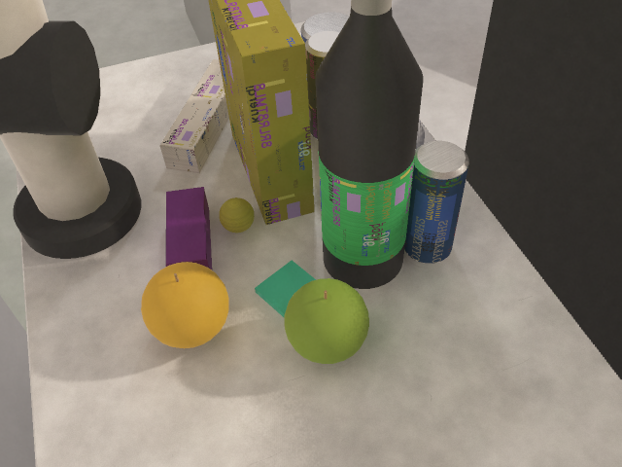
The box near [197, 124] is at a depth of 781 mm.
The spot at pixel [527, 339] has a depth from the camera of 604 mm.
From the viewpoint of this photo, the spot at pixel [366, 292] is 649 mm away.
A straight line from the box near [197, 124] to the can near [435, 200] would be 340 mm long.
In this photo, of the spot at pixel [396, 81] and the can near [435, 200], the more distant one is the can near [435, 200].
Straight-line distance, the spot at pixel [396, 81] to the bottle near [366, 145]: 57 mm.
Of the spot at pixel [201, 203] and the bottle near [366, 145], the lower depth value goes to the bottle near [366, 145].
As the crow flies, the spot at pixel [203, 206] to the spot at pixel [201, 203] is 5 mm.
